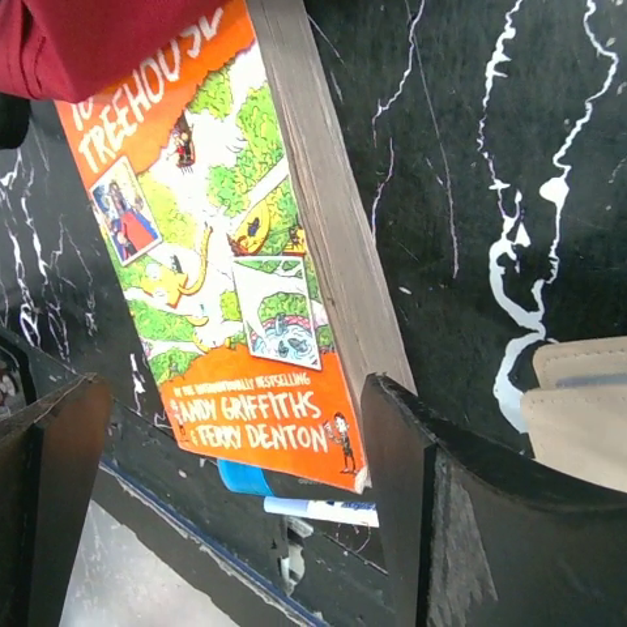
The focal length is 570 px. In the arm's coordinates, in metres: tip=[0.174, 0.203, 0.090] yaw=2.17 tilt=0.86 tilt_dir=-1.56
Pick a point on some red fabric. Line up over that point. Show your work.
Red fabric: at (89, 33)
Going straight down, the gripper lands at: (337, 329)
Gap right in the image ≈ -0.088 m
Gap up in the image ≈ 0.086 m
Image right, in the arm's axes = (cos(yaw), sin(yaw)) = (cos(2.17), sin(2.17)) = (-0.564, 0.826)
Image up, in the arm's axes = (-sin(yaw), cos(yaw)) = (-0.826, -0.564)
Move = gap right × image right + gap up × image up = -0.088 × (-0.564, 0.826) + 0.086 × (-0.826, -0.564) = (-0.021, -0.121) m
New position = tip + move = (0.174, 0.203) + (-0.021, -0.121) = (0.153, 0.082) m
Length of the move = √((-0.021)² + (-0.121)²) = 0.123 m
Lined up to begin with (within 0.02 m)? 0.123 ≥ 0.02, so no
